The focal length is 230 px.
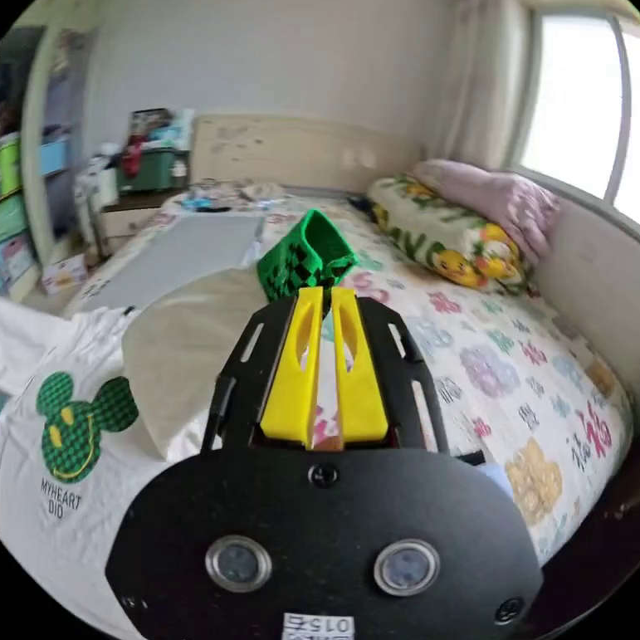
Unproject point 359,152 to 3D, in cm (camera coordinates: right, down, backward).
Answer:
(34.9, -151.0, -176.4)

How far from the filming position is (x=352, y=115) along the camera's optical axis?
5.087ft

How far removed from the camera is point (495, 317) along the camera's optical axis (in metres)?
0.76

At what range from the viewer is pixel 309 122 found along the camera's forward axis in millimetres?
1544

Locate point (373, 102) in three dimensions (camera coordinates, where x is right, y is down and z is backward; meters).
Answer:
(0.473, -1.920, -1.481)

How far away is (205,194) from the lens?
133.4 cm

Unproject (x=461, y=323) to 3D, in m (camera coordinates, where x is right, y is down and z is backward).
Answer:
(0.467, 0.020, -0.695)

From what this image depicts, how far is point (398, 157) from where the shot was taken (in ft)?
6.02

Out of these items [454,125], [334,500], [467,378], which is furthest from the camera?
[454,125]

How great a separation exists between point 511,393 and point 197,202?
71.45 inches

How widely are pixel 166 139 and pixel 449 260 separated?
2045mm

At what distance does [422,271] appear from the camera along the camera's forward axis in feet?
3.13

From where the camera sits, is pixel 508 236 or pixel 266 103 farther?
pixel 266 103

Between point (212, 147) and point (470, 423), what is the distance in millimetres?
2335

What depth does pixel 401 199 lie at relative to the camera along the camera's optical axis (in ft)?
3.90

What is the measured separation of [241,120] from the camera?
1.43 m

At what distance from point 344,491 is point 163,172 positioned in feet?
6.93

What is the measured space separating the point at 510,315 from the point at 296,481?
1.10 metres

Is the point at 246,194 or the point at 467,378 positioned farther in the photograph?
the point at 246,194

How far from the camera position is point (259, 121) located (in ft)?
4.82

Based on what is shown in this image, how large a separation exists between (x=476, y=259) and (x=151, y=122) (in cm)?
259.6

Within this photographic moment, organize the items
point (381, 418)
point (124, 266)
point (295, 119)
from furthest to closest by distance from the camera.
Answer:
point (295, 119)
point (124, 266)
point (381, 418)

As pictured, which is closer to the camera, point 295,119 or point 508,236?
point 508,236
